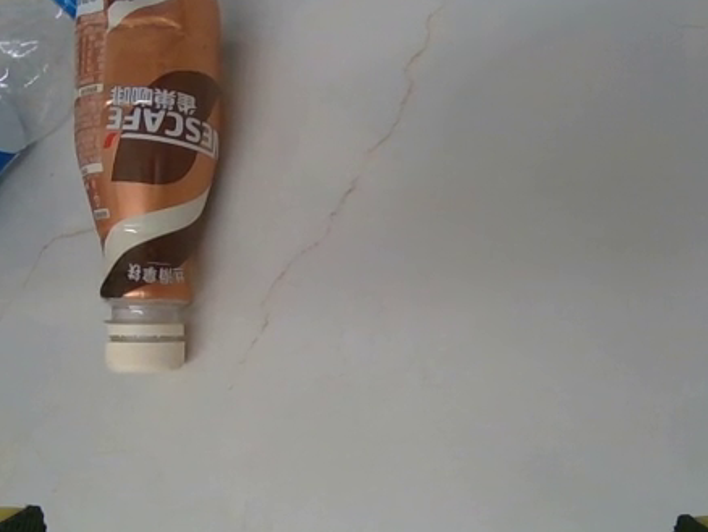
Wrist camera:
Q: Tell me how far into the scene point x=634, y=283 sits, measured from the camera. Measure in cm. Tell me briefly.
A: It's 19.6 centimeters away.
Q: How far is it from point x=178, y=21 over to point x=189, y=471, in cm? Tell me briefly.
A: roughly 18.3 centimeters
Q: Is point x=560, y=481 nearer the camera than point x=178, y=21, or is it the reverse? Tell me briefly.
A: The nearer one is point x=560, y=481.
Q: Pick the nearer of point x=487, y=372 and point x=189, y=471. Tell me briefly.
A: Point x=487, y=372 is closest.
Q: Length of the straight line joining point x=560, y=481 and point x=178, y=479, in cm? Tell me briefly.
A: Around 15.8 centimeters, point to point.
